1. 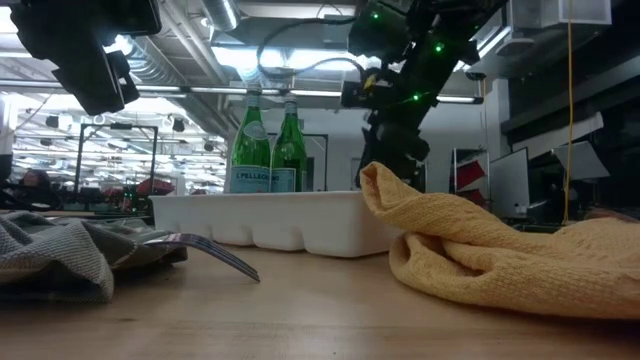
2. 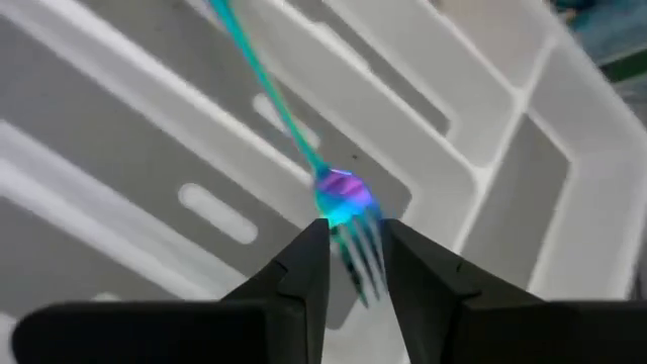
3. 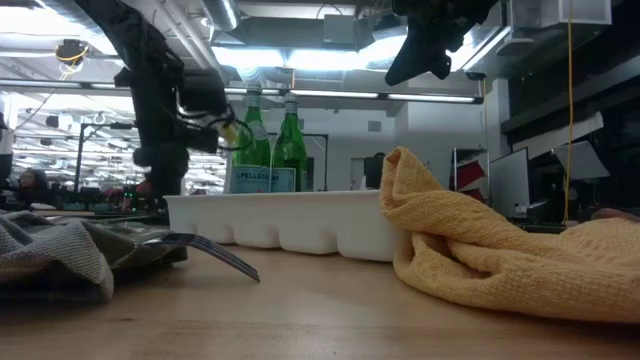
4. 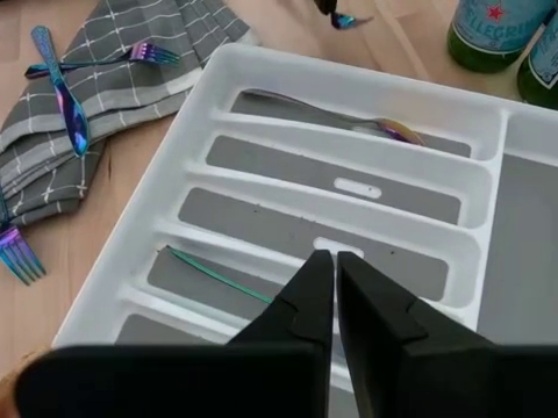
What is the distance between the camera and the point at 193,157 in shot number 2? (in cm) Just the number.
17.0
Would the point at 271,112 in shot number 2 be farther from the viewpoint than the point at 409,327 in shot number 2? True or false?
true
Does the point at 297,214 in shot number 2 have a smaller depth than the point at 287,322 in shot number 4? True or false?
false
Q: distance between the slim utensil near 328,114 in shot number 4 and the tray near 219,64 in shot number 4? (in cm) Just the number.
11.8
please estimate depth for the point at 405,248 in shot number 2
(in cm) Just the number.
8.1
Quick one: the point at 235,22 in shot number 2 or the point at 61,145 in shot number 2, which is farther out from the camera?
point at 235,22 in shot number 2
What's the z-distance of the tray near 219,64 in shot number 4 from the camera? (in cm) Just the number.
36.5
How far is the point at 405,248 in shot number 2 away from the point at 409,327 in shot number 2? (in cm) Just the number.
1.9
